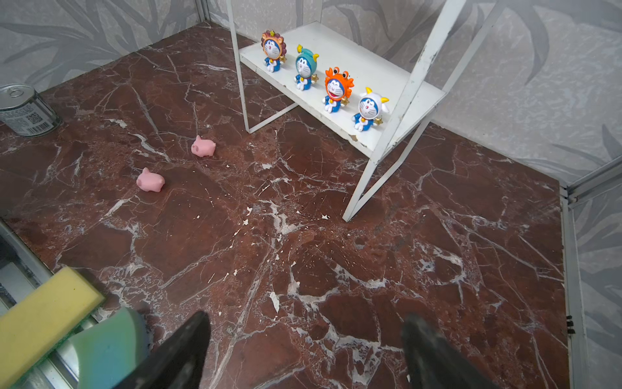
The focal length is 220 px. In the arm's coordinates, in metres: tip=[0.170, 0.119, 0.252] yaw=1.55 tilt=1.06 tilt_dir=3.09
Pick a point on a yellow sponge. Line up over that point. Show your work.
Yellow sponge: pixel (61, 293)
Going straight down, the gripper lands at: (288, 343)
Offset right in the image ≈ -0.301 m
Offset up in the image ≈ 0.051 m
Image right, in the arm's axes = (cos(yaw), sin(yaw)) = (cos(1.55), sin(1.55)) = (0.021, 1.000)
Image up, in the arm's axes = (-sin(yaw), cos(yaw)) = (-1.000, 0.021)
Move = offset right × image right + offset up × image up = -0.301 × (0.021, 1.000) + 0.051 × (-1.000, 0.021) = (-0.057, -0.300) m
Goal = tip + move = (0.170, 0.119) + (-0.057, -0.300) = (0.113, -0.181) m
Length of the move = √((-0.057)² + (-0.300)²) = 0.305 m
Lined up already (within 0.02 m)? 0.305 ≥ 0.02, so no
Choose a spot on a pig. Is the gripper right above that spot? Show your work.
Pig: pixel (150, 181)
Going straight down, the gripper lands at: (288, 343)
Offset right in the image ≈ -0.253 m
Offset up in the image ≈ 0.226 m
Image right, in the arm's axes = (cos(yaw), sin(yaw)) = (cos(1.55), sin(1.55)) = (0.021, 1.000)
Image up, in the arm's axes = (-sin(yaw), cos(yaw)) = (-1.000, 0.021)
Move = offset right × image right + offset up × image up = -0.253 × (0.021, 1.000) + 0.226 × (-1.000, 0.021) = (-0.231, -0.248) m
Goal = tip + move = (0.170, 0.119) + (-0.231, -0.248) = (-0.061, -0.129) m
Length of the move = √((-0.231)² + (-0.248)²) = 0.339 m
Lined up (within 0.02 m)? 0.339 ≥ 0.02, so no
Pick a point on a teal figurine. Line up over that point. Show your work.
Teal figurine: pixel (307, 58)
Going straight down, the gripper lands at: (288, 343)
Offset right in the image ≈ 0.012 m
Offset up in the image ≈ 0.293 m
Image right, in the arm's axes = (cos(yaw), sin(yaw)) = (cos(1.55), sin(1.55)) = (0.021, 1.000)
Image up, in the arm's axes = (-sin(yaw), cos(yaw)) = (-1.000, 0.021)
Move = offset right × image right + offset up × image up = 0.012 × (0.021, 1.000) + 0.293 × (-1.000, 0.021) = (-0.293, 0.018) m
Goal = tip + move = (0.170, 0.119) + (-0.293, 0.018) = (-0.123, 0.137) m
Length of the move = √((-0.293)² + 0.018²) = 0.294 m
Lined up already (within 0.02 m)? 0.294 ≥ 0.02, so no
